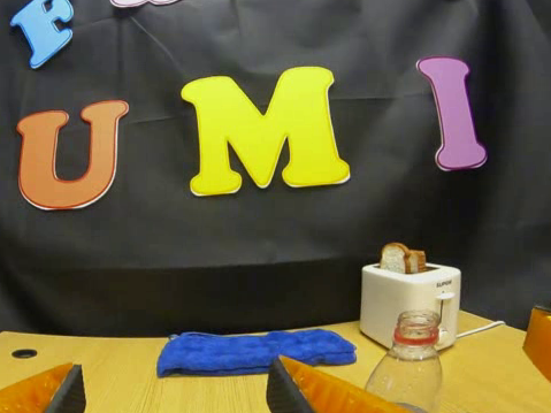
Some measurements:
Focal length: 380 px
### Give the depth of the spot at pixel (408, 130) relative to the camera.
76.1 cm

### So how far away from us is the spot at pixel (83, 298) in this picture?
70.6 cm

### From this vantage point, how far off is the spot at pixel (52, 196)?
73.4 cm

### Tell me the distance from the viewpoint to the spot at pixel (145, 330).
71.5 cm

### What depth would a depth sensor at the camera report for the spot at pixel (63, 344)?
60.4 cm

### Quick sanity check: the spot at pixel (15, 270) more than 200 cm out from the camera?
no

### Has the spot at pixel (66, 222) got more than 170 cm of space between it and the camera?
no

